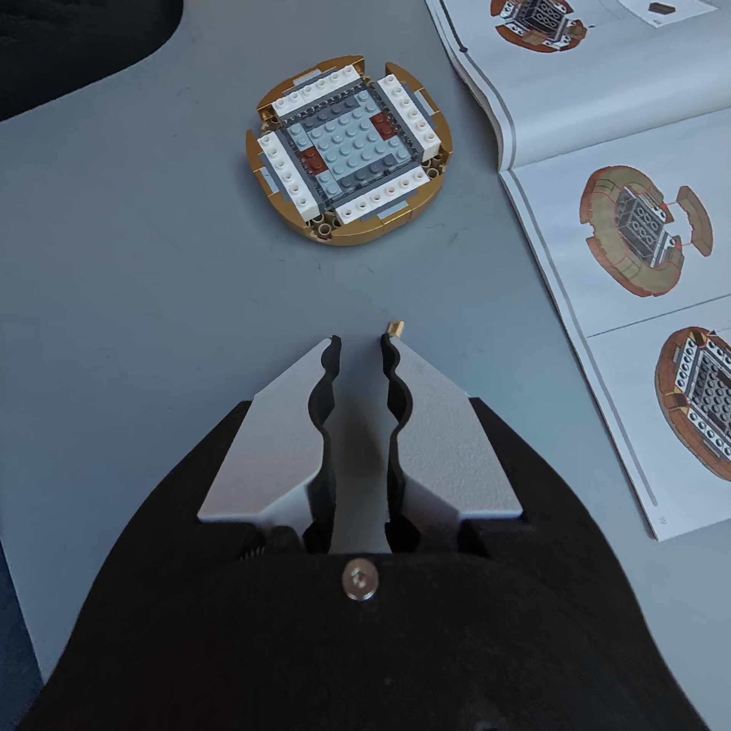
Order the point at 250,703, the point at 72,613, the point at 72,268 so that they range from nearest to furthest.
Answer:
the point at 250,703, the point at 72,613, the point at 72,268

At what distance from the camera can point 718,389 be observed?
148 mm

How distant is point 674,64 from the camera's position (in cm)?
16.3

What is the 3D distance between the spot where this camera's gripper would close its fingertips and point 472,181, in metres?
0.109

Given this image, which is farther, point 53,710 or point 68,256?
point 68,256

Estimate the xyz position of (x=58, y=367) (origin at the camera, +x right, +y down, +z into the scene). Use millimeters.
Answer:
(-156, 1, 156)

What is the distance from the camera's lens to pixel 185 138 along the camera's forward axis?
178mm

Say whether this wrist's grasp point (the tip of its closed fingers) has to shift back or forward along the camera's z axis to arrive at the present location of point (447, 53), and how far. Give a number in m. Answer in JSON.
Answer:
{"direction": "forward", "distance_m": 0.030}

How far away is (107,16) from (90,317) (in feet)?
0.557

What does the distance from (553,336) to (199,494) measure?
6.47 inches

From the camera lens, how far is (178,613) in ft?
0.152

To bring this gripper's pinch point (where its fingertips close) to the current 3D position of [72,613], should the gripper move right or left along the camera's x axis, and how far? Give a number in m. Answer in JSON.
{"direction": "left", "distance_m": 0.129}

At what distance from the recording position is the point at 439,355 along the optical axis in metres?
0.155

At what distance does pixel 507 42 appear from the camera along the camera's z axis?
0.592 ft

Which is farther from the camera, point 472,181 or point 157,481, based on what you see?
point 472,181

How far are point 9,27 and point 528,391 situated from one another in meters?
0.339

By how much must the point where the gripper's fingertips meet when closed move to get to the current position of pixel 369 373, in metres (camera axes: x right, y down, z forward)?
(0.003, 0.017, 0.001)

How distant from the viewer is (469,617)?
0.151 ft

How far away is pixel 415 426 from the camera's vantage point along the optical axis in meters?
0.085

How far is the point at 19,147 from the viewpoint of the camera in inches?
7.02

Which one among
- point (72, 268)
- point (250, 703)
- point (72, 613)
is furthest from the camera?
point (72, 268)

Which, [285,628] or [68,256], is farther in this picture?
[68,256]

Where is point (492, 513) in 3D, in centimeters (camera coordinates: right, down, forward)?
(2.6, 3.1, 6.4)

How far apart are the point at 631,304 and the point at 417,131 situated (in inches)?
5.51

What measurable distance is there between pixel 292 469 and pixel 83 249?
18.8 centimetres

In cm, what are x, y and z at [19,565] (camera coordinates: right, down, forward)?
(-15.9, 9.2, 14.1)
